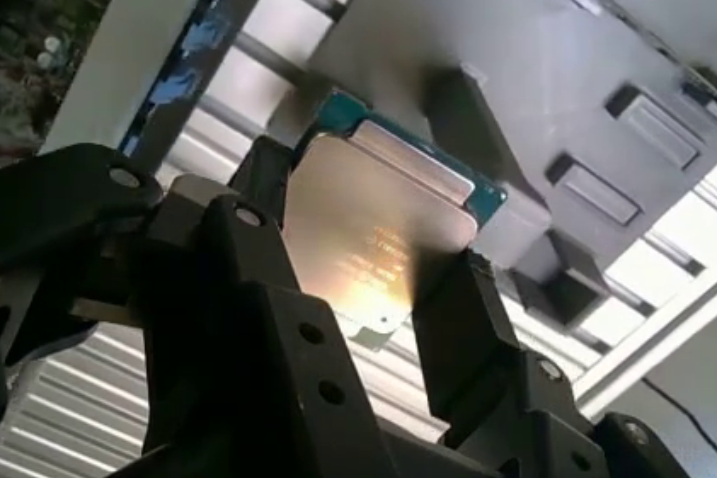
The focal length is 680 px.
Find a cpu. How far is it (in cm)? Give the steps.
Position in the image: (380, 213)
Edges: (310, 279), (421, 141)
Apparent size = √((421 − 310)² + (279 − 141)²) = 177 px
Physical size ≈ 3.9 cm
Depth = focal length × physical size ÷ apparent size = 680 × 3.9 ÷ 177 = 15.0 cm
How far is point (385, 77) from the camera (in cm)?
34.7
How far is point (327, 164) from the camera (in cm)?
13.6
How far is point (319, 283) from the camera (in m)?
0.151
